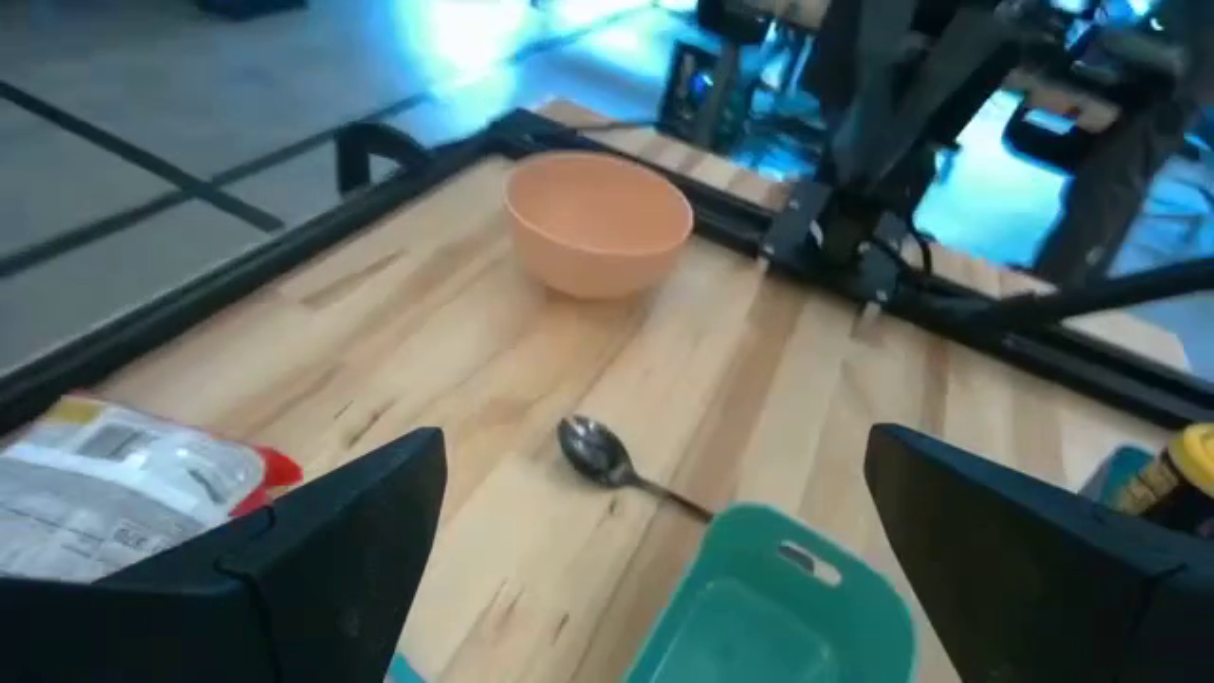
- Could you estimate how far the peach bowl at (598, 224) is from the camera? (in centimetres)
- about 54.3 centimetres
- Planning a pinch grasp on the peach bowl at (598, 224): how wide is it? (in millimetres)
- about 140 millimetres
